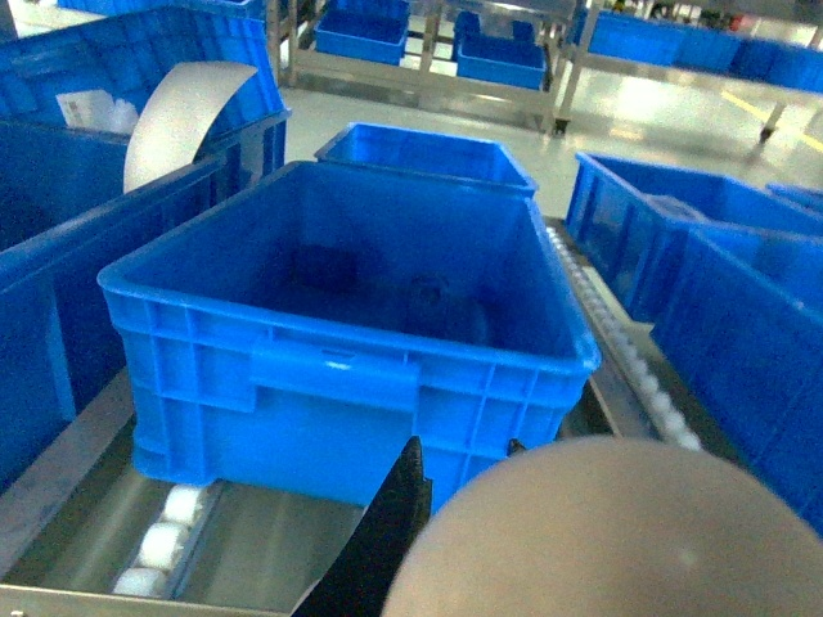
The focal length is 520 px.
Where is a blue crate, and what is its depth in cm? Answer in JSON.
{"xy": [383, 307], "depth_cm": 71.1}
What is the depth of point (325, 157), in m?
0.707
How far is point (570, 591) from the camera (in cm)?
6.1
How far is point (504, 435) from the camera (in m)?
0.344
